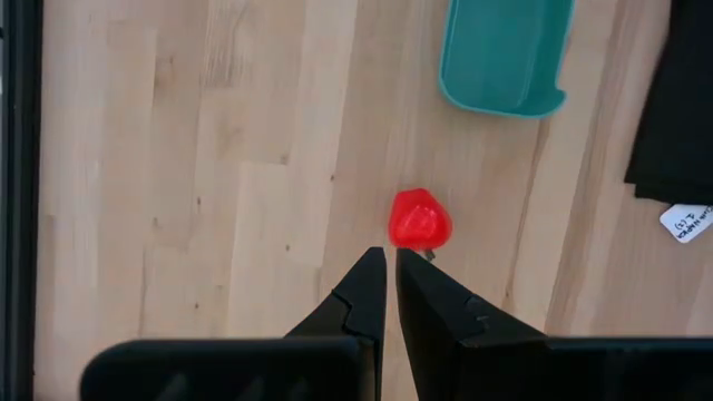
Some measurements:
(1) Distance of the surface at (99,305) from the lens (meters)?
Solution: 0.373 meters.
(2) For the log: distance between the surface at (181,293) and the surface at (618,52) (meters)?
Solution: 0.483 meters.
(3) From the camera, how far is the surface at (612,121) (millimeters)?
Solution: 336 millimeters.
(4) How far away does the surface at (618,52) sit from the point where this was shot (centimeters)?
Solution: 32.8 centimeters.
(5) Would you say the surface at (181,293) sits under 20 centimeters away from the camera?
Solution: No.
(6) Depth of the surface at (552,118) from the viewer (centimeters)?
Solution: 33.7 centimeters.
